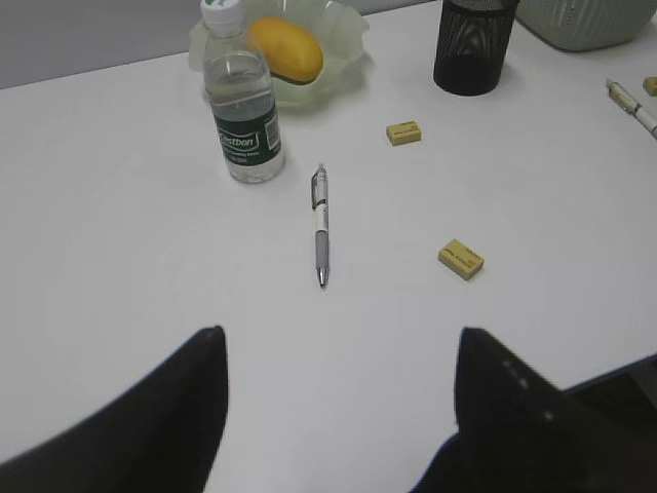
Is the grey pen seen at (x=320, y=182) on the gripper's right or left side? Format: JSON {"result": "left"}
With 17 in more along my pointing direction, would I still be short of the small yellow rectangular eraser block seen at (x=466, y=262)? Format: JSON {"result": false}
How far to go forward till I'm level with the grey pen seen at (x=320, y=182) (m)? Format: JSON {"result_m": 0.374}
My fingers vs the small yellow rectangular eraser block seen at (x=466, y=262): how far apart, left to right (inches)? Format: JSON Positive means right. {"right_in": 4.3}
